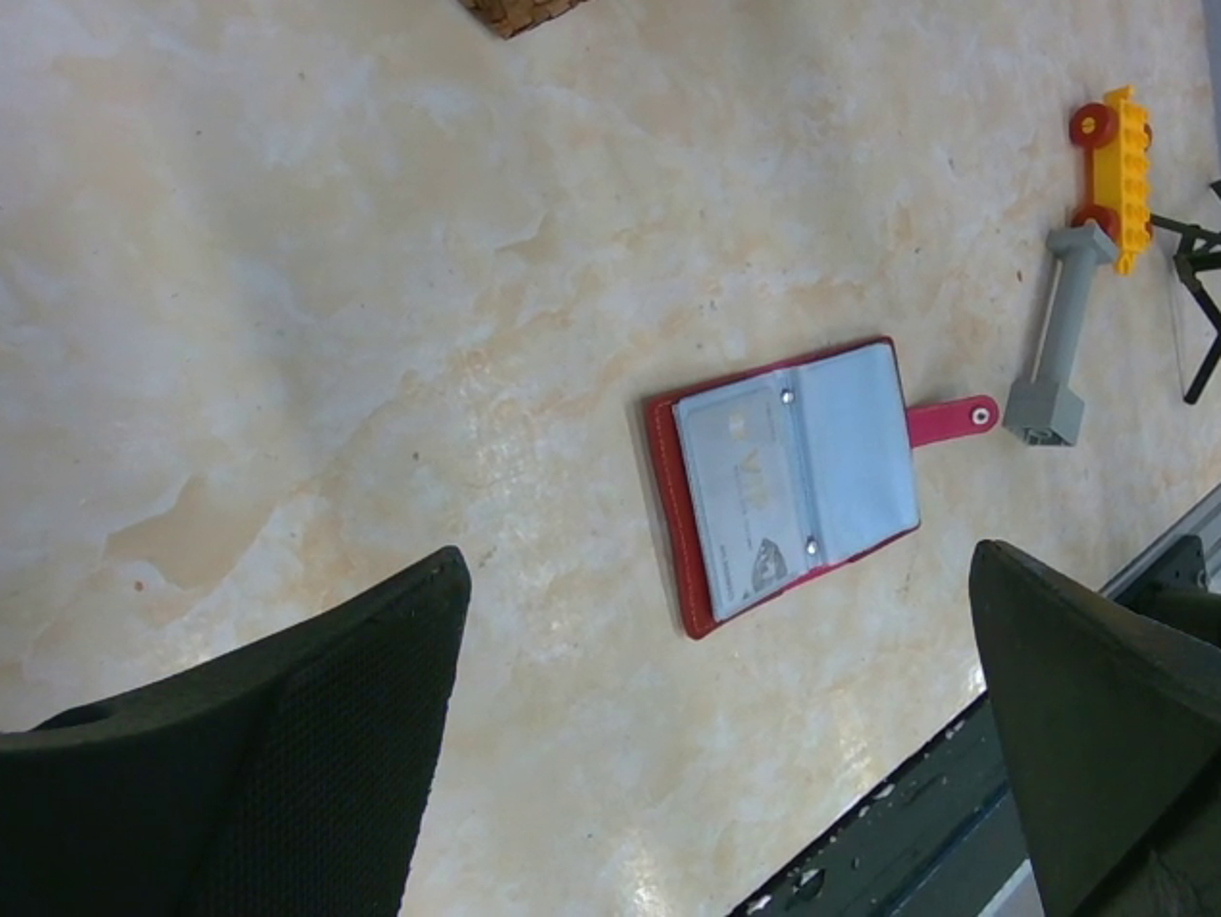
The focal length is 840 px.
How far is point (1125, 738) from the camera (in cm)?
9.1
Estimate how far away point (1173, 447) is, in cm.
65.3
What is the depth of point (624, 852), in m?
0.34
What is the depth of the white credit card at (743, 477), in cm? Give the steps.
Real size ≈ 9.2 cm
Edges: (728, 395), (766, 596)
Size in the image = √((766 - 728)² + (596 - 395)²) = 205 px
Depth = focal length × real size / size in the image = 840 × 9.2 / 205 = 37.7 cm
